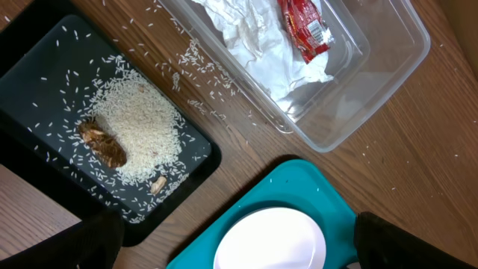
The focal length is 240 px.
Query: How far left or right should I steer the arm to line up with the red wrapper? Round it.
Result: 9 centimeters to the right
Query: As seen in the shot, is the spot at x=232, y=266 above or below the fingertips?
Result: below
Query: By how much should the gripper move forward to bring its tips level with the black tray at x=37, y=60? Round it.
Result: 22 centimeters
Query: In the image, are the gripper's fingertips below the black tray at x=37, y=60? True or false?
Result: true
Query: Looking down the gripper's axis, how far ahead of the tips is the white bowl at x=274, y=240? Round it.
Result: 21 centimeters
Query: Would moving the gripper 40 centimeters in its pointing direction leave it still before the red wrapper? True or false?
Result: false
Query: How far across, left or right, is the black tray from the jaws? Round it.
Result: 24 centimeters to the left
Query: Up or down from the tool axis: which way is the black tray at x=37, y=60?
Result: up
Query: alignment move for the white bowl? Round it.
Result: 5 centimeters to the right / 25 centimeters down
